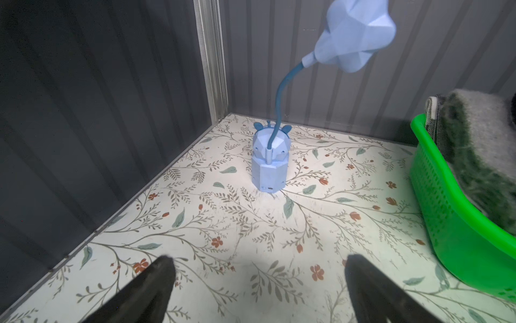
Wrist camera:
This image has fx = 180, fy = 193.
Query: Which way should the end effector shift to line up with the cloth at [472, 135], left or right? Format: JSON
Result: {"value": "right"}
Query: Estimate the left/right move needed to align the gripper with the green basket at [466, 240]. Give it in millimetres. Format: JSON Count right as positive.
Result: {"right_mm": 205}
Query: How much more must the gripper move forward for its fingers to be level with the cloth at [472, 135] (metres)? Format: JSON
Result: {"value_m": 0.14}
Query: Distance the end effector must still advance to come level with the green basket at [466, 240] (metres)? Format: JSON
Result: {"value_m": 0.06}
